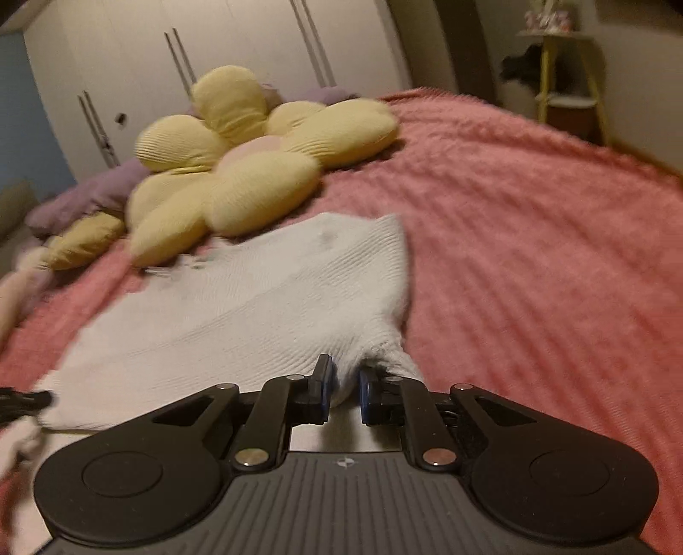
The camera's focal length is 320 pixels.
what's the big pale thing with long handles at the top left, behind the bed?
a white wardrobe or set of cupboards
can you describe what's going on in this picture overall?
it's a bedroom seen from just behind a black gripper, which is at a white piece of fabric lying on a bed with a pinkish-red cover. yellow flower-shaped cushions and some purple ones sit further back on the bed. behind it are white cupboards with long handles, and a small stand is over by the wall on the right.
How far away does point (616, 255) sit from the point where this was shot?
~15.3 cm
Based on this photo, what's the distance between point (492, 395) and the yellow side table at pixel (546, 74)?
~187.4 cm
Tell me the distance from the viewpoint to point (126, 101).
~146.4 cm
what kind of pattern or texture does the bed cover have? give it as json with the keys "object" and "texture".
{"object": "bed cover", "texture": "ridged, with soft stripe-like lines"}
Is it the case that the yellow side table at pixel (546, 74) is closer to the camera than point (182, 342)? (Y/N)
N
